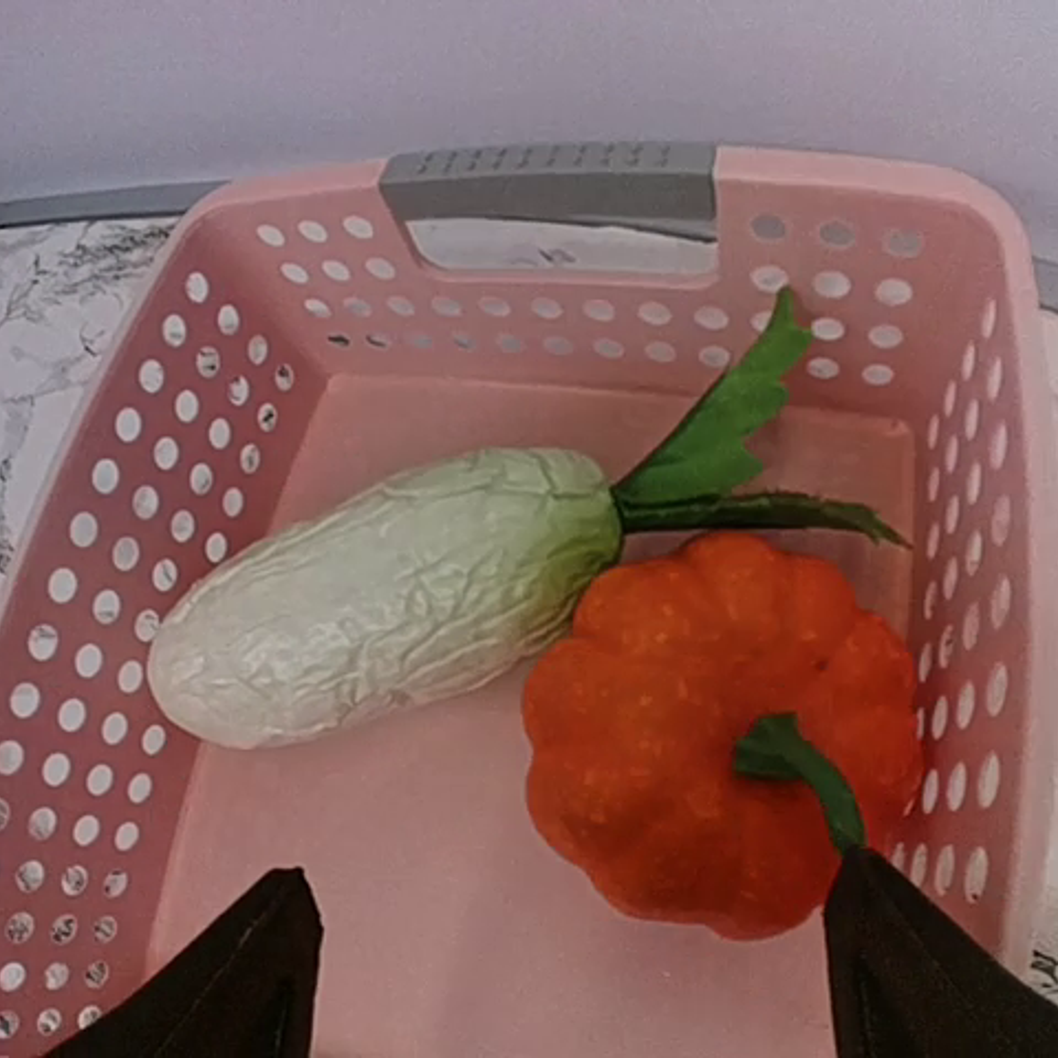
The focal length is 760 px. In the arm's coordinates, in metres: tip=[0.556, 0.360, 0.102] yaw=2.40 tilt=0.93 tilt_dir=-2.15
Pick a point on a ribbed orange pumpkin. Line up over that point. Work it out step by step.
Ribbed orange pumpkin: pixel (717, 728)
Where the gripper would land: (615, 892)
Error right in the picture ≈ 0.021 m
Error up in the picture ≈ 0.029 m
Picture right, in the arm's axes = (cos(yaw), sin(yaw)) = (cos(2.40), sin(2.40)) = (-0.737, 0.675)
Picture up, in the arm's axes = (-sin(yaw), cos(yaw)) = (-0.675, -0.737)
Move = error right · picture right + error up · picture up = 0.021 · (-0.737, 0.675) + 0.029 · (-0.675, -0.737) = (-0.035, -0.007) m
Goal = tip + move = (0.556, 0.360) + (-0.035, -0.007) = (0.521, 0.353) m
Length of the move = √((-0.035)² + (-0.007)²) = 0.036 m
Lined up before moving (within 0.02 m)? 0.036 ≥ 0.02, so no
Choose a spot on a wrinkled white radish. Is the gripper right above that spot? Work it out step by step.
Wrinkled white radish: pixel (386, 618)
Where the gripper would land: (615, 892)
Error right in the picture ≈ -0.046 m
Error up in the picture ≈ 0.056 m
Picture right, in the arm's axes = (cos(yaw), sin(yaw)) = (cos(2.40), sin(2.40)) = (-0.737, 0.675)
Picture up, in the arm's axes = (-sin(yaw), cos(yaw)) = (-0.675, -0.737)
Move = error right · picture right + error up · picture up = -0.046 · (-0.737, 0.675) + 0.056 · (-0.675, -0.737) = (-0.004, -0.072) m
Goal = tip + move = (0.556, 0.360) + (-0.004, -0.072) = (0.552, 0.288) m
Length of the move = √((-0.004)² + (-0.072)²) = 0.072 m
Lined up (within 0.02 m)? 0.072 ≥ 0.02, so no
